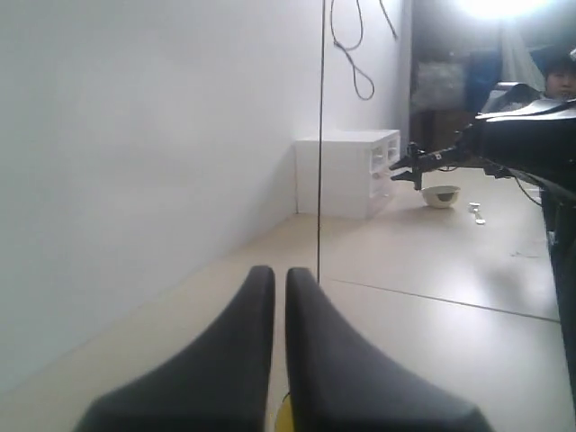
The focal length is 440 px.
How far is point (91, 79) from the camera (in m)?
0.690
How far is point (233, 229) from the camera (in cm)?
109.8
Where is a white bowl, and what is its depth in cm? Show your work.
Pixel: (440, 194)
Edge pixels: (422, 197), (458, 197)
Apparent span = 458 - 422 = 36 px
Real span ≈ 10.8 cm
Distance from the camera = focal length · real span / apparent span = 440 · 10.8 / 36 = 132.0 cm
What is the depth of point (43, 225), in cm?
65.2
